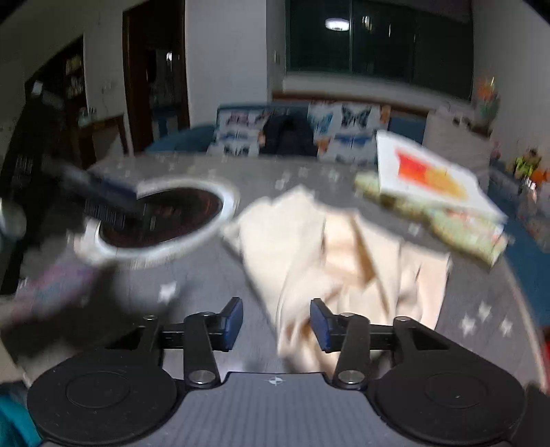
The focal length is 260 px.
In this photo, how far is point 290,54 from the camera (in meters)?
2.189

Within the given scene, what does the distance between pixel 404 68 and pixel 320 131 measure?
142.7cm

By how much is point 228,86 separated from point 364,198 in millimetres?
2029

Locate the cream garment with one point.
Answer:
(327, 248)

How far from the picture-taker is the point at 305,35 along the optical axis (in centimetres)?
202.8

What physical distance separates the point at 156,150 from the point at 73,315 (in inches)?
57.17

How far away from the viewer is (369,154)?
160.6 centimetres

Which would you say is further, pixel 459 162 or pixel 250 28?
pixel 250 28

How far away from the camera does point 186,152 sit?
1606 mm

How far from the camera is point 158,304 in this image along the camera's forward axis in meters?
0.244

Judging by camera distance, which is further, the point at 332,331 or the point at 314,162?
the point at 314,162

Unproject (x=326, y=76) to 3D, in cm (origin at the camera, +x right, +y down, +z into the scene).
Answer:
(47.8, -160.1, 208.7)

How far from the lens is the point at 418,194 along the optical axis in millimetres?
395

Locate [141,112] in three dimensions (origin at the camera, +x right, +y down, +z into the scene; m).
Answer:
(-1.584, -1.497, 2.406)

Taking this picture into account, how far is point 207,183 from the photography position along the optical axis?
52.1 cm

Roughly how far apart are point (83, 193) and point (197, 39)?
2424 mm

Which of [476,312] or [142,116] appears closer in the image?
[476,312]

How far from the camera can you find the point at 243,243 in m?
0.271
